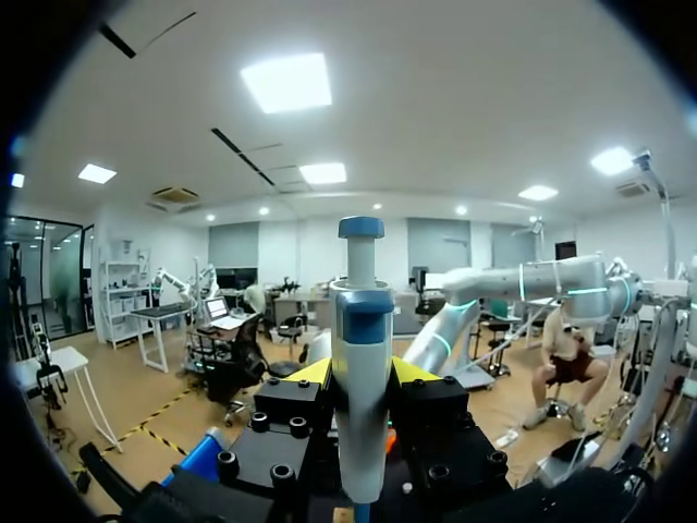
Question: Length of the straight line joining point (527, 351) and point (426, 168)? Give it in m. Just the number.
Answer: 3.22

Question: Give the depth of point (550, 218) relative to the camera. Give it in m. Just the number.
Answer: 4.18

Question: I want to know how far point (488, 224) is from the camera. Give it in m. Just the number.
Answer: 5.44

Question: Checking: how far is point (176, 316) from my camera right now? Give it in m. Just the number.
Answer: 3.79

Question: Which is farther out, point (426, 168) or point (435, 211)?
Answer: point (435, 211)

